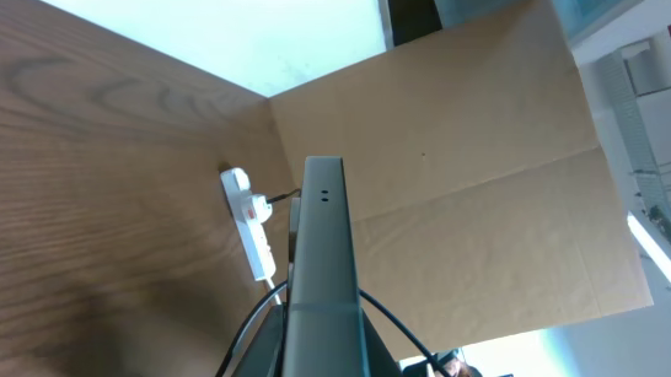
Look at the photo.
[request] Need to know the nearer one: the spot at pixel (460,209) or the spot at pixel (186,27). Use a full sentence.
[reply] Of the two, the spot at pixel (460,209) and the spot at pixel (186,27), the one nearest the camera is the spot at pixel (186,27).
[request] Less than 170 centimeters between the lens and the spot at pixel (461,226)? Return a boolean.
[reply] True
[request] Estimate how far from the lens the spot at pixel (52,260) is. Use a full sentence.
[reply] The distance between the lens and the spot at pixel (52,260) is 34.8 centimeters.
[request] The spot at pixel (420,54) is how far from the camera? Use a full sentence.
[reply] Along the camera's viewing axis, the spot at pixel (420,54) is 103.0 centimeters out.
[request] What is the direct line distance between the spot at pixel (420,54) and the spot at pixel (461,226)? Use a full sentence.
[reply] Taking depth into account, the spot at pixel (420,54) and the spot at pixel (461,226) are 45.7 centimeters apart.
